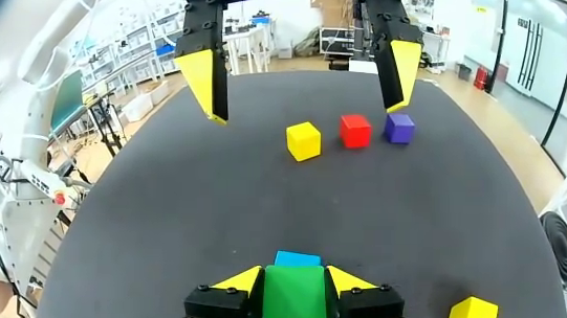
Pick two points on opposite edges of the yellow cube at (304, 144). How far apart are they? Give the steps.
Actual span ≈ 4.0 cm
Endpoints: (299, 124), (308, 158)
Apparent span = √((308 - 299)² + (158 - 124)²) = 35 px
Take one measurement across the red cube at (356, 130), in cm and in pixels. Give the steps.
Actual span ≈ 4.1 cm
Endpoints: (356, 115), (356, 148)
Apparent span = 148 - 115 = 33 px
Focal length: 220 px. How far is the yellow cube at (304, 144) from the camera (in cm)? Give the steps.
Distance from the camera = focal length · actual span / apparent span = 220 · 4.0 / 35 = 25.1 cm
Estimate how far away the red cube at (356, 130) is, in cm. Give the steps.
Distance from the camera = focal length · actual span / apparent span = 220 · 4.1 / 33 = 27.3 cm
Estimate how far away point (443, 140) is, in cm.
28.4
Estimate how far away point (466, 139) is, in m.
0.288
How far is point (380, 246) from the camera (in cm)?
17.7
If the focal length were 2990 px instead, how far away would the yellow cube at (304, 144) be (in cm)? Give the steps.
Distance from the camera = focal length · actual span / apparent span = 2990 · 4.0 / 35 = 341.7 cm
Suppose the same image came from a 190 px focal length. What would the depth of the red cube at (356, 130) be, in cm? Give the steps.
Distance from the camera = focal length · actual span / apparent span = 190 · 4.1 / 33 = 23.6 cm
